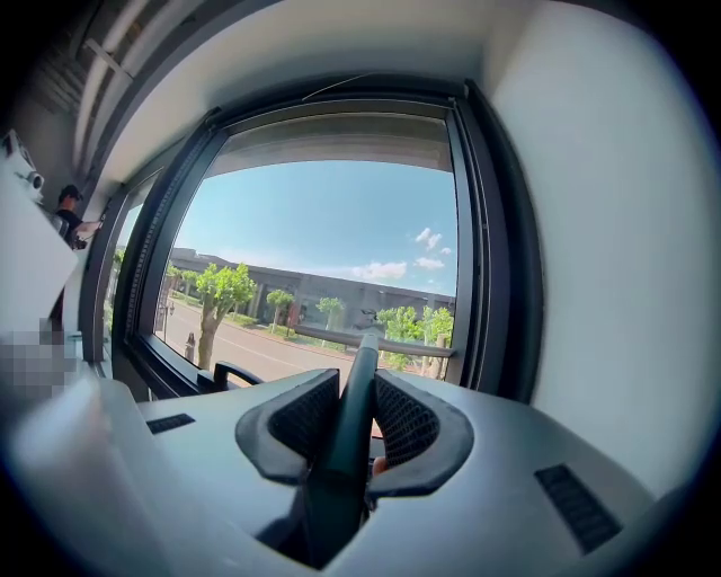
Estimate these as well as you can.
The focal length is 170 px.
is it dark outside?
no, it's bright daylight out there.
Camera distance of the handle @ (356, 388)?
0.099 m, roughly.
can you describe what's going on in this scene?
a gripper is holding a dark green rod in front of a large dark-framed window. outside there's a road lined with leafy trees under a blue sky with a few clouds. on the left, a person in a dark cap and dark top is standing near another window, with pipes running overhead.
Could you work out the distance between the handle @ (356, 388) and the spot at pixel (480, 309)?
Best guess: 0.184 m.
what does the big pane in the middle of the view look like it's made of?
clear glass
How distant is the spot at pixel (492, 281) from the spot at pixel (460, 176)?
Around 0.227 m.
